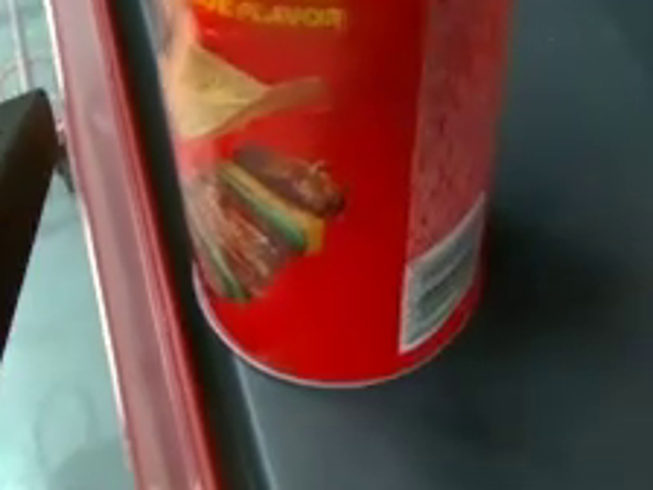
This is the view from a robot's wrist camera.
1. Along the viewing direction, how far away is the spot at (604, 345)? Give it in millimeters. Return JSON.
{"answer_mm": 216}
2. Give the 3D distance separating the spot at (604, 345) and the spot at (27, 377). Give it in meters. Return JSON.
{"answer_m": 1.127}
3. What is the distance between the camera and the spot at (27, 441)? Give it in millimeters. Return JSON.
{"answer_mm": 1202}
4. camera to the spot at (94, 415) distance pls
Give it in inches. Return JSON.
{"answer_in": 47.5}
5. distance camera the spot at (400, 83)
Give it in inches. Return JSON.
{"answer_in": 5.4}
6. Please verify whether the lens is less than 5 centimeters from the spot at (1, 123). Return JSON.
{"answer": false}
